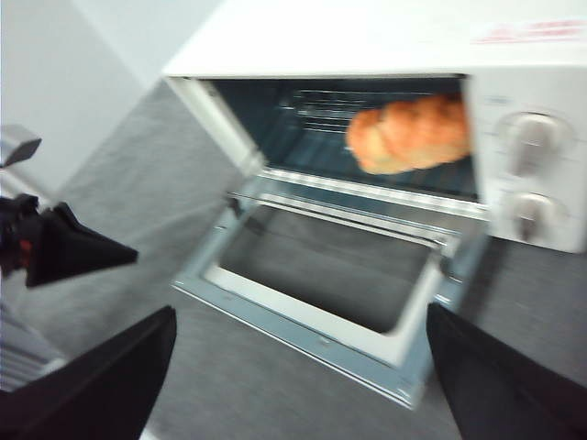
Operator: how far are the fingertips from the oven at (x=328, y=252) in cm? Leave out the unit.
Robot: 32.5
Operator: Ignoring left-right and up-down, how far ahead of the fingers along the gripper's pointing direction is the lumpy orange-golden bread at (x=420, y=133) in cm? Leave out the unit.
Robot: 22.4
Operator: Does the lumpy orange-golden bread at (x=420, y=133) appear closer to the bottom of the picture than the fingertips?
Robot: no
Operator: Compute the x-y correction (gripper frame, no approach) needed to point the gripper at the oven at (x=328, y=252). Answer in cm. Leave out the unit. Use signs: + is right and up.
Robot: (3.0, -12.4)
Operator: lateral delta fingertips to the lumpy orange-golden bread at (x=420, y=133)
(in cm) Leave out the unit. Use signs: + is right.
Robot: 9.4
